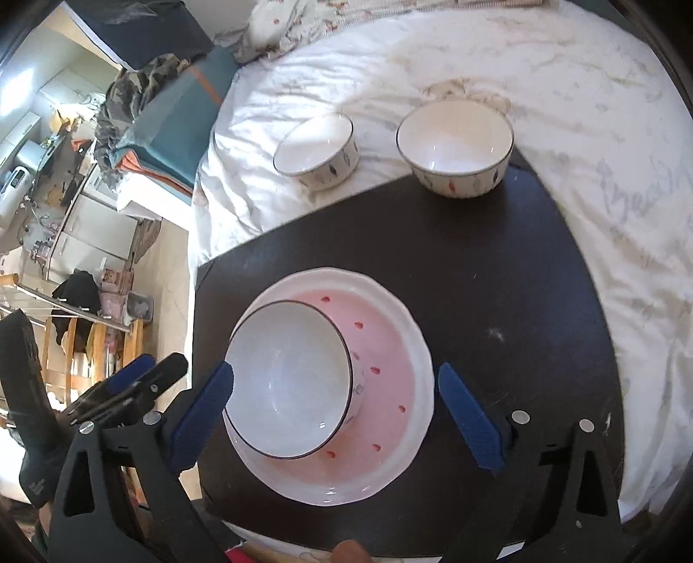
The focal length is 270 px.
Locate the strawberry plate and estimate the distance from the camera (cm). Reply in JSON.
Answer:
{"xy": [390, 389], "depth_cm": 19.2}

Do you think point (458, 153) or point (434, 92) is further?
point (434, 92)

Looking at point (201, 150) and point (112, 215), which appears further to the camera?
point (112, 215)

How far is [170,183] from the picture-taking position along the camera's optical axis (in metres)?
0.47

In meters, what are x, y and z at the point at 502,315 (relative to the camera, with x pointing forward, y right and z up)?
(0.189, 0.138, -0.023)

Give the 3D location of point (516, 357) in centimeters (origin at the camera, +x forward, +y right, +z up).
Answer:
(17.3, 14.5, -5.5)

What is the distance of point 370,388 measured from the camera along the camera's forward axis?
20.2 centimetres

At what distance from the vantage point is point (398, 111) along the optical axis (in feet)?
1.04

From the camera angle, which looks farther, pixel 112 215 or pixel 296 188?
pixel 112 215

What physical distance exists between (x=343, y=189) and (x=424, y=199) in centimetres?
10.6

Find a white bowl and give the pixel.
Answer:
(287, 380)

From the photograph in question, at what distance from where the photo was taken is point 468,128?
0.22 m

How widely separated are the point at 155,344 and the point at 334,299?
1552mm

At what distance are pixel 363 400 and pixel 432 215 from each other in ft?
0.61

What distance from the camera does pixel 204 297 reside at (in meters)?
0.37

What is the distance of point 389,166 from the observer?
29.5cm

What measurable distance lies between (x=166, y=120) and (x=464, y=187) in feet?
2.10

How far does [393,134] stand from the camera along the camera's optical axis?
308mm

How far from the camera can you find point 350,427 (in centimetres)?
19.7
